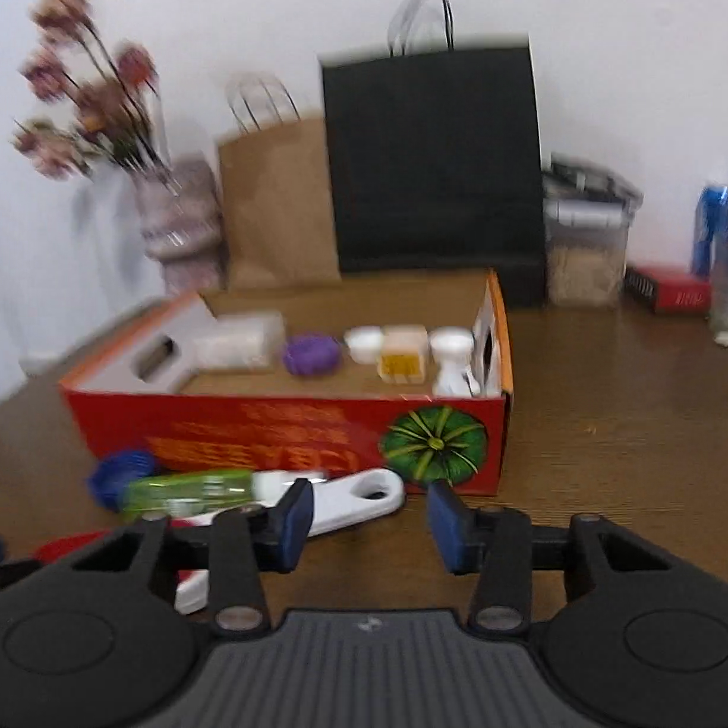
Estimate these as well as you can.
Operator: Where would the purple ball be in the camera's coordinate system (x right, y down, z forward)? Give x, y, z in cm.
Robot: (-5.9, -2.8, 41.1)
